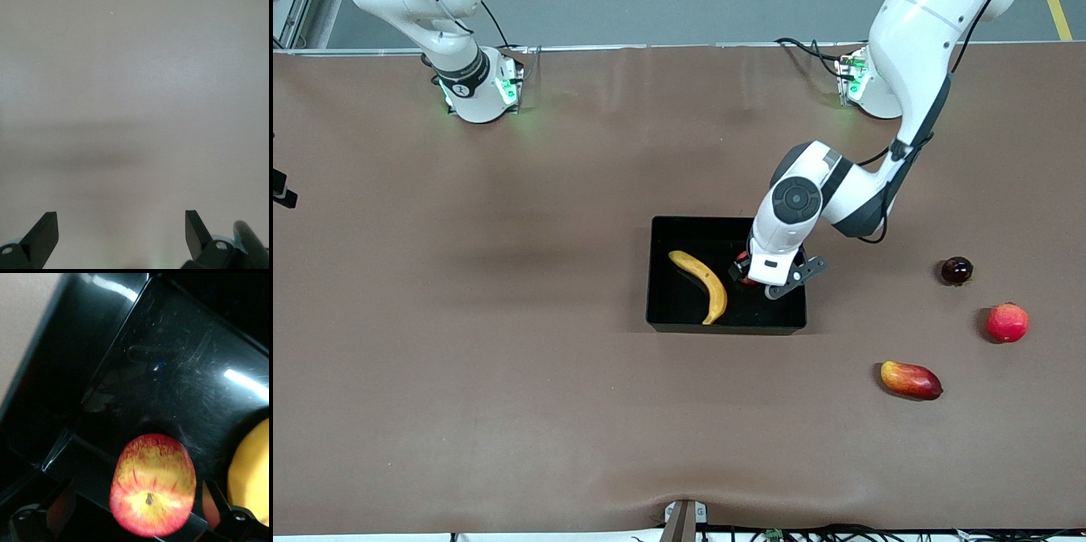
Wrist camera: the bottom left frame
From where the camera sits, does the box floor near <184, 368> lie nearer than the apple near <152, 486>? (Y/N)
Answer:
N
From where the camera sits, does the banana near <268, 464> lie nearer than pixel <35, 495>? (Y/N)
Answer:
Y
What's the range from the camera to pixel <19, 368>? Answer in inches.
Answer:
~4.0 inches
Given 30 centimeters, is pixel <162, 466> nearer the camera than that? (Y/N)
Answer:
Y
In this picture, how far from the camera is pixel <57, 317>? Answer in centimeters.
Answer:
~9.8 centimeters
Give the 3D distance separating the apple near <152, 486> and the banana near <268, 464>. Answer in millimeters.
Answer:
~98 millimeters
